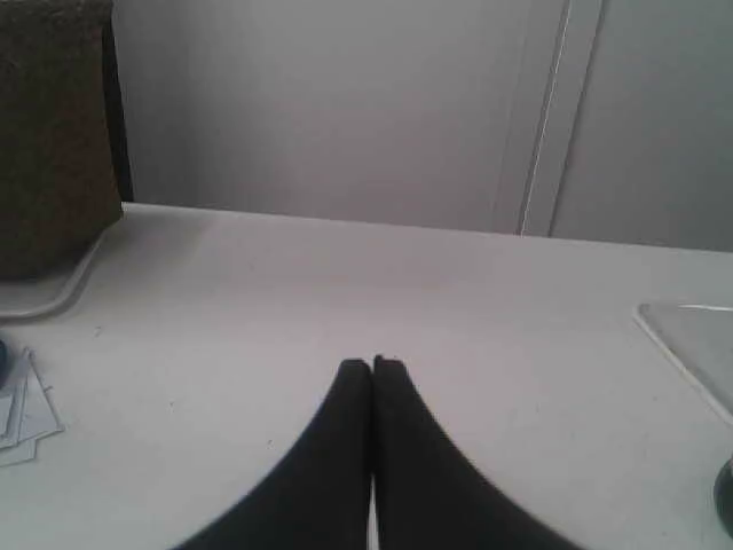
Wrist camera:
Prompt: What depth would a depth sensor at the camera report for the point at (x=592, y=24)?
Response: Roughly 94.8 cm.

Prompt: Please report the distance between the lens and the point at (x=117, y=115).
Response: Roughly 109.8 cm.

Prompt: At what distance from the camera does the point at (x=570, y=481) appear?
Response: Roughly 37.8 cm.

